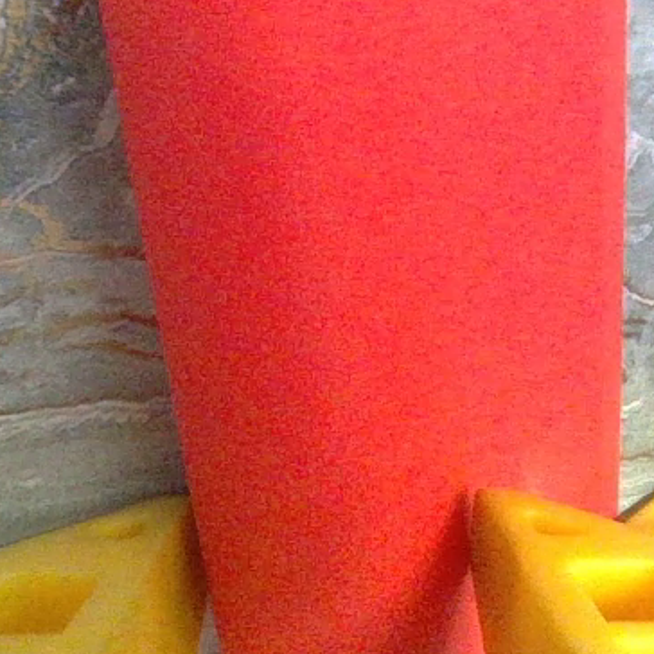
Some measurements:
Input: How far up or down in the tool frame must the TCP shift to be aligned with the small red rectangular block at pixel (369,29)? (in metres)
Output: Move 0.061 m up.
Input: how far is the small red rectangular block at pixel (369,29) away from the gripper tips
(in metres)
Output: I'd put it at 0.063 m.
